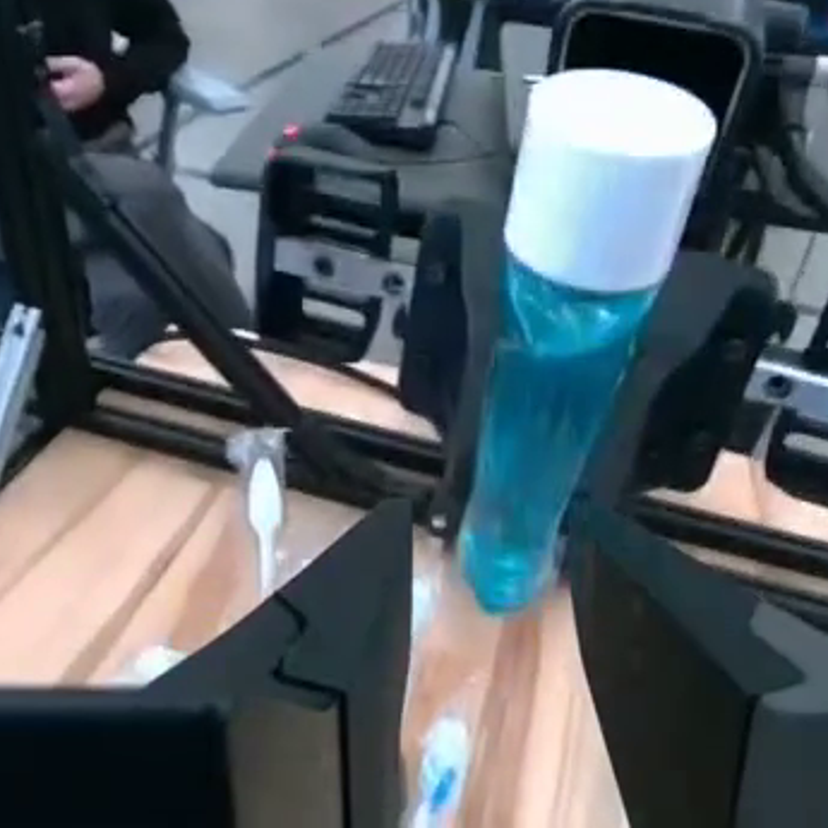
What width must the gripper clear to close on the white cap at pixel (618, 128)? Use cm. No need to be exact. Around 2 centimetres across.
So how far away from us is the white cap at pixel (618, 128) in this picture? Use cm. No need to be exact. Close to 9 centimetres.
